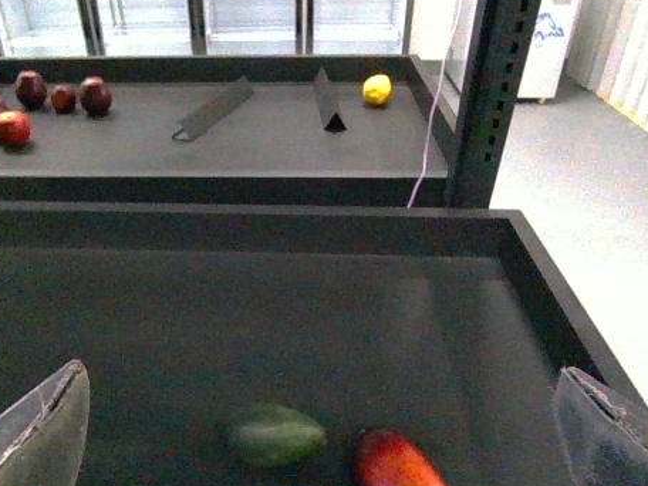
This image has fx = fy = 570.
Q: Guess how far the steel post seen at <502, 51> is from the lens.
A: Around 73.7 cm.
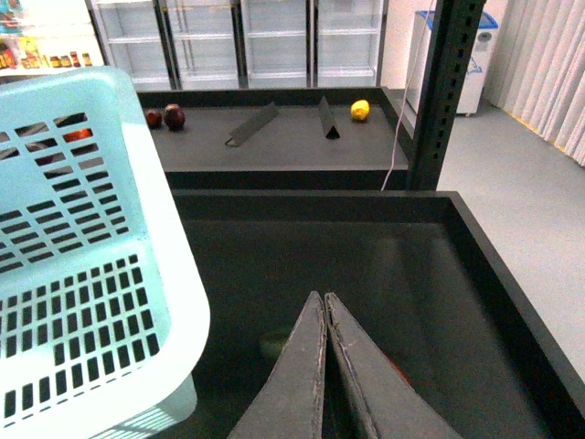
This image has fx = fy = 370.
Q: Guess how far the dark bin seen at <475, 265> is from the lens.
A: Around 64.3 cm.
